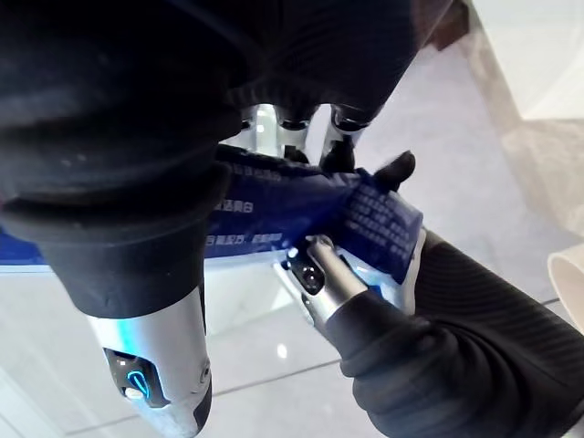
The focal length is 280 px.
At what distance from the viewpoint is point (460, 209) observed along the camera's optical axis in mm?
538

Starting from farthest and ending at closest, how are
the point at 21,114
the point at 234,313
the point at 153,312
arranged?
the point at 234,313 > the point at 153,312 > the point at 21,114

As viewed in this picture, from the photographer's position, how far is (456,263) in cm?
17.2

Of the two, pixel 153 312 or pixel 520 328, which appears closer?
pixel 153 312

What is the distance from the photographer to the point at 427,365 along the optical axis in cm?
11.4

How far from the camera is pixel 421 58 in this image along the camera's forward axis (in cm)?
46.5

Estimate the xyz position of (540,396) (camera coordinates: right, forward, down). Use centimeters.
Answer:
(11.2, 11.8, 7.4)

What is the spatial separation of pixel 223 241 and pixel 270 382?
2.714ft

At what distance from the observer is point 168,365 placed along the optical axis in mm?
81

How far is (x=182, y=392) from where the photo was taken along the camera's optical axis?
0.091 m

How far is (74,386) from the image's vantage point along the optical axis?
0.937 metres

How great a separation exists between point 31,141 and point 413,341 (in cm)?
13.7

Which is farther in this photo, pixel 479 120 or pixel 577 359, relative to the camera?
pixel 479 120

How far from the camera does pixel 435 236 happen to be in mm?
189

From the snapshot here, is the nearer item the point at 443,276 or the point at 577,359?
the point at 577,359

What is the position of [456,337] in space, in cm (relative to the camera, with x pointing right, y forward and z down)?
(7.9, 12.7, 5.1)

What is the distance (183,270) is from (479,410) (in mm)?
132

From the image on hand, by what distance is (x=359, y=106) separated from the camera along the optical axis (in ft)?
0.283

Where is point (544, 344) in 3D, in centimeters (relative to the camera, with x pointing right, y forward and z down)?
(12.8, 13.3, 5.8)

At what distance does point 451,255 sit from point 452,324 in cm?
4.8

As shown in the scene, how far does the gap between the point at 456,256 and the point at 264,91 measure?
0.535 ft

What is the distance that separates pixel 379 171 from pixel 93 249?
160mm

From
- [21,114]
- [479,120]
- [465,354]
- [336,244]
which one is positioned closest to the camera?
[21,114]
